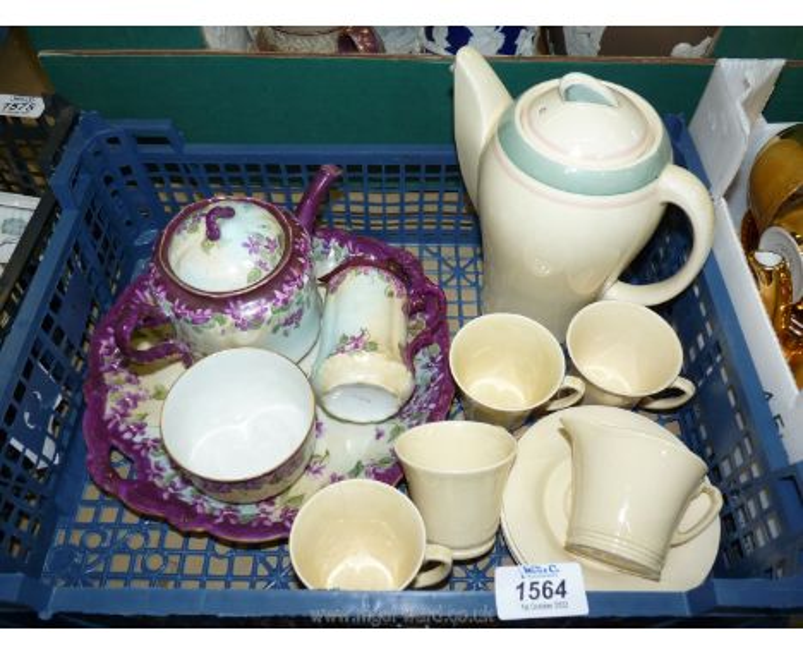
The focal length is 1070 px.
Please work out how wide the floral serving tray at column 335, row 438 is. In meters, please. Approx. 0.221 m.
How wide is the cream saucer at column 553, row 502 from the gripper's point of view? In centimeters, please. Approx. 12.7 cm.
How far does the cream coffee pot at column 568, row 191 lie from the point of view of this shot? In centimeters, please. Approx. 56.8 cm.
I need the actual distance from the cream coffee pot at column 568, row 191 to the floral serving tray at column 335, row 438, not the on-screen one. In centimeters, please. Approx. 20.4 cm.
